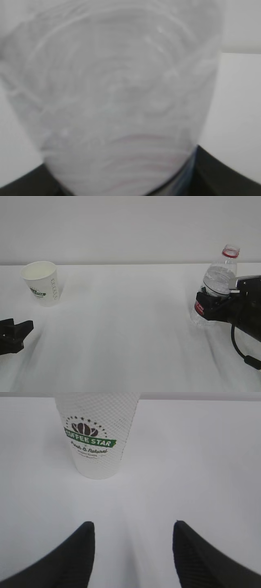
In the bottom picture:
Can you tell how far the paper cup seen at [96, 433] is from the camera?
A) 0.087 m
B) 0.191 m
B)
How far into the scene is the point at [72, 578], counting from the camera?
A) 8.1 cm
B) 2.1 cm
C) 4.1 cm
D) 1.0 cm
A)
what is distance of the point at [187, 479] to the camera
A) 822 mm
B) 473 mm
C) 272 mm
C)
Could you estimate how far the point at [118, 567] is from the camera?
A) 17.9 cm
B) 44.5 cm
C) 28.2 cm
A)
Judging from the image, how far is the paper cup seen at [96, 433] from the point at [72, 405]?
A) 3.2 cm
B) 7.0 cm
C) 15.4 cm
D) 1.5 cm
A)
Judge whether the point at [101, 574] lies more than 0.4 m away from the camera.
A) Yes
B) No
B)
